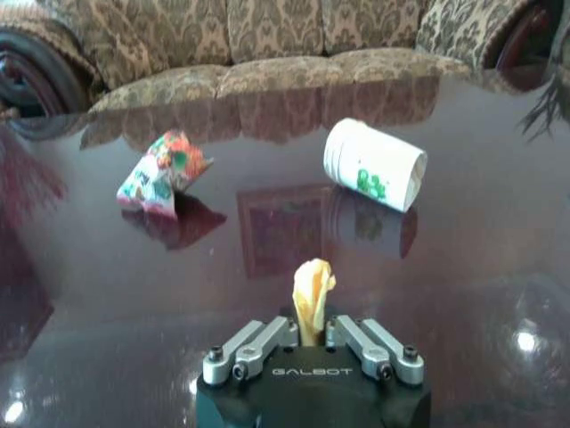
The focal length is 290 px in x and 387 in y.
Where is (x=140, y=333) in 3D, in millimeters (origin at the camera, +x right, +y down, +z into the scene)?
(-129, 75, 254)

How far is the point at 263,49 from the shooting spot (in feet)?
5.390

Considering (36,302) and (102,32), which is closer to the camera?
(36,302)

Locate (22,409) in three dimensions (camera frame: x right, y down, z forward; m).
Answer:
(-0.192, 0.104, 0.210)

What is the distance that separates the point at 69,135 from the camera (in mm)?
683

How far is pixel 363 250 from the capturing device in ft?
1.023

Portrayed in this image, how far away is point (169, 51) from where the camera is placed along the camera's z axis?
1609mm

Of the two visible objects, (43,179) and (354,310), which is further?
(43,179)

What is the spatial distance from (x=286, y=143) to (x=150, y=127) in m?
0.347

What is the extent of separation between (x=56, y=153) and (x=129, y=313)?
1.610 feet

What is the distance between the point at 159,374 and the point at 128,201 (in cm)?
23.6

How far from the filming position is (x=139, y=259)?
1.079 ft

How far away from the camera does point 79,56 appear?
1.214 m

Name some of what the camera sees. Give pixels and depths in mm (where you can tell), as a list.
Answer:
- shiny wrapper (162, 175): 359 mm
- white cup (374, 164): 351 mm
- yellowish scrap (311, 299)

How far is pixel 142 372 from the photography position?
0.728ft

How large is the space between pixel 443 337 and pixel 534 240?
0.563 ft

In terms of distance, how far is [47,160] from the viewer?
1.870 feet

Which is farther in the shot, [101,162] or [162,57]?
[162,57]
